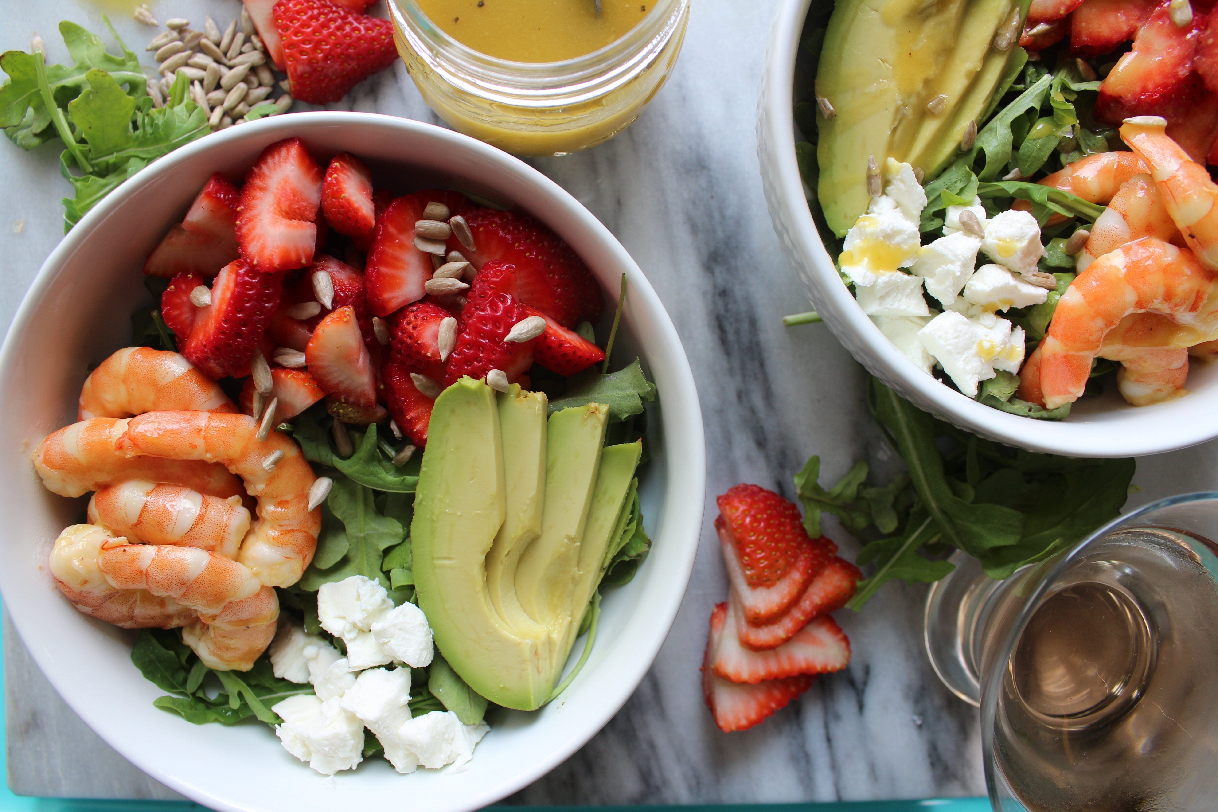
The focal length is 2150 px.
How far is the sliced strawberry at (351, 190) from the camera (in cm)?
54.1
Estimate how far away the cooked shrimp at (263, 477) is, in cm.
54.0
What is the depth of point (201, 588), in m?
0.53
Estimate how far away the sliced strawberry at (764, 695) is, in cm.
58.7
